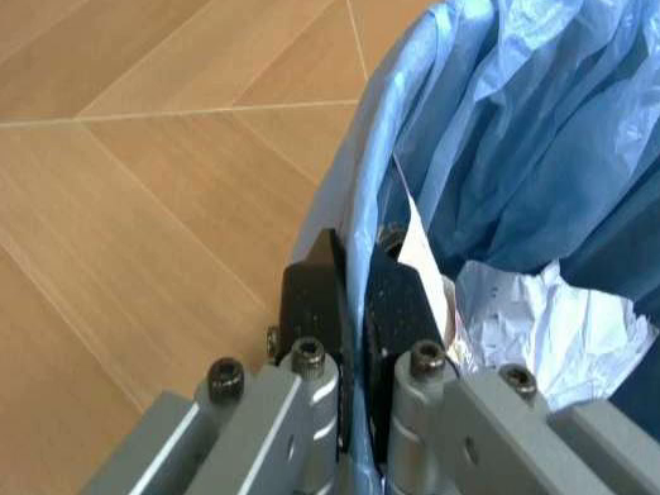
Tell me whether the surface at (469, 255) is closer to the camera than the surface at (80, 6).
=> Yes
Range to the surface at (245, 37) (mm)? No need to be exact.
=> Approximately 589 mm
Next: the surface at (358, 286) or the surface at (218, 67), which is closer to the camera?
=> The surface at (358, 286)
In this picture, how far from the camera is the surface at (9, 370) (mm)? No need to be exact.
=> Approximately 383 mm
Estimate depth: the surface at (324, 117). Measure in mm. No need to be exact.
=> Approximately 538 mm
